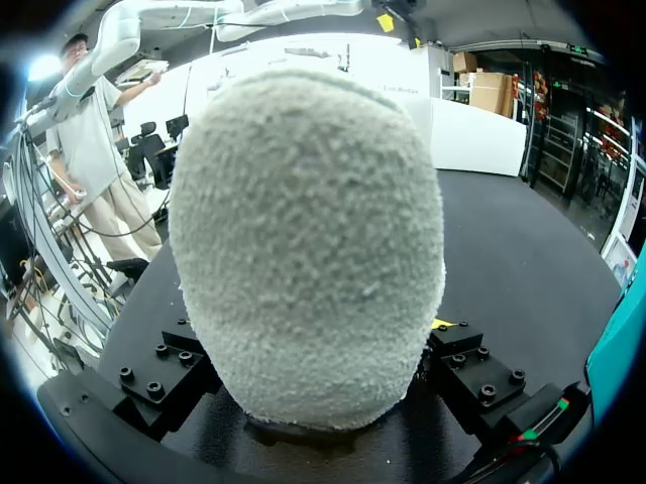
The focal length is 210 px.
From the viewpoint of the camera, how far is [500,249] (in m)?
0.169

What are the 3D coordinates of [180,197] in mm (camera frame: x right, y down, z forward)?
(-32, -9, 40)

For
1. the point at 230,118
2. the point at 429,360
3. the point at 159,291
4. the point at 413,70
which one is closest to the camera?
the point at 230,118

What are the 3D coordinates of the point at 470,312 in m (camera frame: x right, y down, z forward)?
(0.105, 0.053, 0.120)

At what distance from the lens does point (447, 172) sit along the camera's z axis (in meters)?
0.352

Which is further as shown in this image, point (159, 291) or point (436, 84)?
point (436, 84)

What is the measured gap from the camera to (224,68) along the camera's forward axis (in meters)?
1.241

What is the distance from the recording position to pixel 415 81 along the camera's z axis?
3297mm

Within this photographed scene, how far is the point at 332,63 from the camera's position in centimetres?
119.8

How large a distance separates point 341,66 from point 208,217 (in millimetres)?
1741

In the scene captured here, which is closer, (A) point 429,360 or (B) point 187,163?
(B) point 187,163

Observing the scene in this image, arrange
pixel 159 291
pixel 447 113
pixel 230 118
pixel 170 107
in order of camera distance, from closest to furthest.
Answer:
pixel 230 118
pixel 159 291
pixel 447 113
pixel 170 107

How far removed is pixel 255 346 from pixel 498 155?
54.7cm

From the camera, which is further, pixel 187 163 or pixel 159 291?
pixel 159 291

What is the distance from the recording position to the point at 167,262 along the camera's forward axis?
0.593 feet

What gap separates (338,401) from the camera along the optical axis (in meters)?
0.047

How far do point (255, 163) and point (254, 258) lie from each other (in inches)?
0.72

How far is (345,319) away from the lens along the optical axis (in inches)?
1.74

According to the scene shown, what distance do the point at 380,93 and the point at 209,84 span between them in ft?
6.749

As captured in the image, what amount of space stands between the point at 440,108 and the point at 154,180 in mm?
2364

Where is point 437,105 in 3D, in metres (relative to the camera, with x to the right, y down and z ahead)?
(0.202, -0.237, 0.287)

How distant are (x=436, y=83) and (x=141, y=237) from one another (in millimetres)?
5419

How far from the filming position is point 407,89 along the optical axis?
3353 millimetres
